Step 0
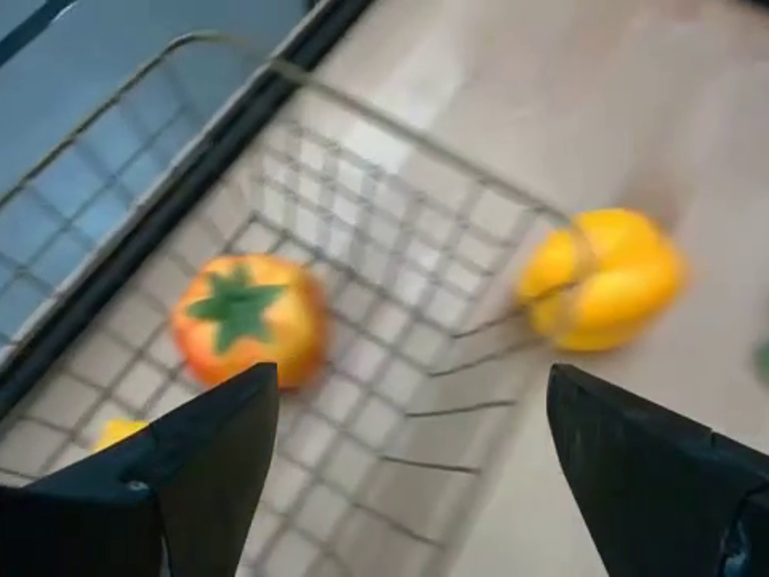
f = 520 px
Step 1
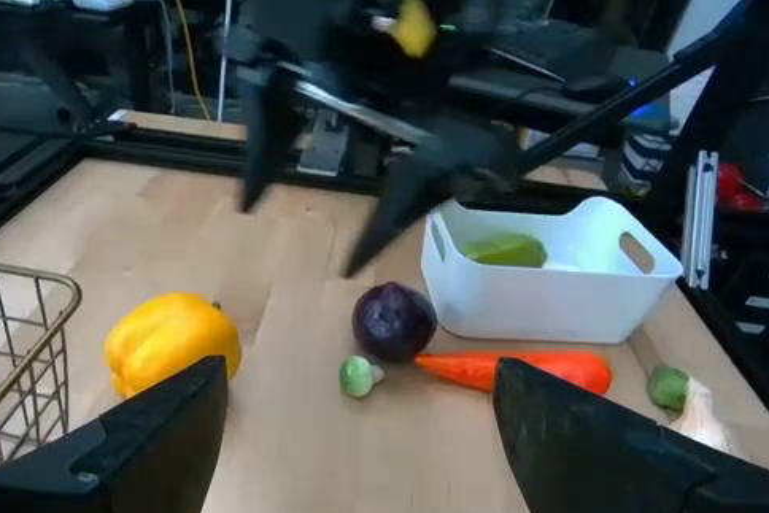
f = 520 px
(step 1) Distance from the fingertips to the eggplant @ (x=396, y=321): 29.1 cm.
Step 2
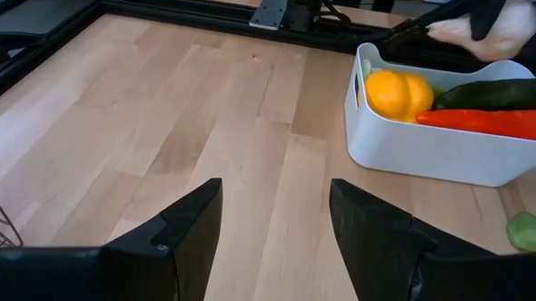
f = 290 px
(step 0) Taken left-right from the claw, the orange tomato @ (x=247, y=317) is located 7.2 cm to the left.
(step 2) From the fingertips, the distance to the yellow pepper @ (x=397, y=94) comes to 22.5 cm.
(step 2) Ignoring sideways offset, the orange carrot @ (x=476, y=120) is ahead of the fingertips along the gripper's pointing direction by 16.4 cm.
